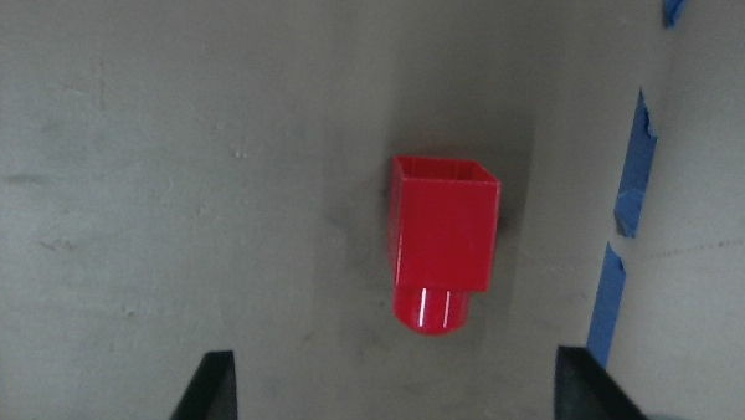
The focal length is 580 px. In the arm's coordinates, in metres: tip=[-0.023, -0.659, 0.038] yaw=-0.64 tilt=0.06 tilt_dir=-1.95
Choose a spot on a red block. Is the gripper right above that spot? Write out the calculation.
Red block: at (445, 199)
Going straight down, the gripper lands at: (379, 284)
Error right in the image ≈ 0.019 m
Error up in the image ≈ 0.042 m
Image right, in the arm's axes = (cos(yaw), sin(yaw)) = (cos(-0.64), sin(-0.64)) = (0.802, -0.597)
Image up, in the arm's axes = (-sin(yaw), cos(yaw)) = (0.597, 0.802)
Move = error right × image right + error up × image up = 0.019 × (0.802, -0.597) + 0.042 × (0.597, 0.802) = (0.040, 0.022) m
Target = tip + move = (-0.023, -0.659) + (0.040, 0.022) = (0.017, -0.637) m
Length of the move = √(0.040² + 0.022²) = 0.046 m
Lined up (within 0.02 m)? 0.046 ≥ 0.02, so no
